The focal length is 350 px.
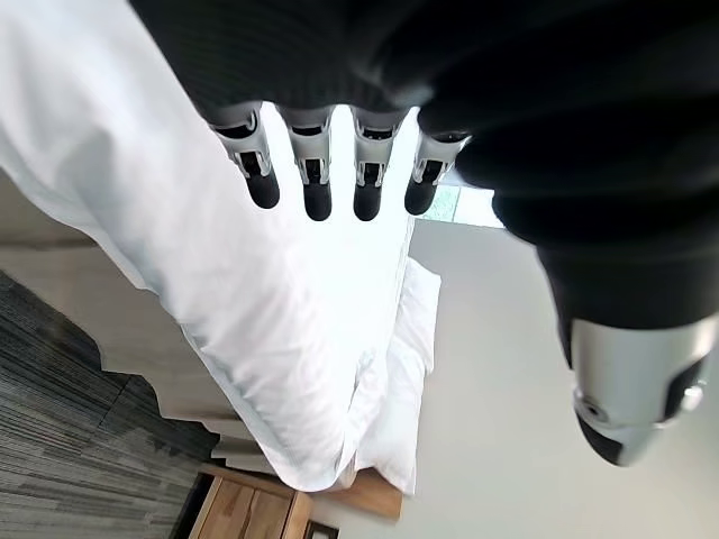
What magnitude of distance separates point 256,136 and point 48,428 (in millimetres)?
904

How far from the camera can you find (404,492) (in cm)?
144.0

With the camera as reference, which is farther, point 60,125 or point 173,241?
point 173,241

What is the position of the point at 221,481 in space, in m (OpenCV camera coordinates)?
(-0.486, 0.639, 1.176)

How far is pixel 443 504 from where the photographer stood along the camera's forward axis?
4.940ft

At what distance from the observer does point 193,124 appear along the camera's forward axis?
214 millimetres

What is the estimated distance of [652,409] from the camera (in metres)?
0.095

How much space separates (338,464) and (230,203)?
0.665 meters

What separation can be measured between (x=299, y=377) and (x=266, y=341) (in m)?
0.096

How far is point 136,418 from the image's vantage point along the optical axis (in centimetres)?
91.6

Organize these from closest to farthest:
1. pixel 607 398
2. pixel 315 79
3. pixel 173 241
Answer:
pixel 315 79 → pixel 607 398 → pixel 173 241

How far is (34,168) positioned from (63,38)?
0.089 metres

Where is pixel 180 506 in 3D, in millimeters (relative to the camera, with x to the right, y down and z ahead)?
(-630, 731, 1184)

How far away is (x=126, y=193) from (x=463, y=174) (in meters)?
0.242

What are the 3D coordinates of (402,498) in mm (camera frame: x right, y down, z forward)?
(151, 892, 1508)

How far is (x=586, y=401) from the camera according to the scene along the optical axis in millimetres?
105

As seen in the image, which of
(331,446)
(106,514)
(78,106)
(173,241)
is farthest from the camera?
(106,514)

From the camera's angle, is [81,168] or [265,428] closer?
[81,168]

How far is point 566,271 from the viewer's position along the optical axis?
0.070 m

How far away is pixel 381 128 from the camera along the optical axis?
0.123 meters

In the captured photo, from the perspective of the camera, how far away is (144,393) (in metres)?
0.923

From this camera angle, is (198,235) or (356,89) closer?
(356,89)

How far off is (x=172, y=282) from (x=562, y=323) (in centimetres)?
28.6
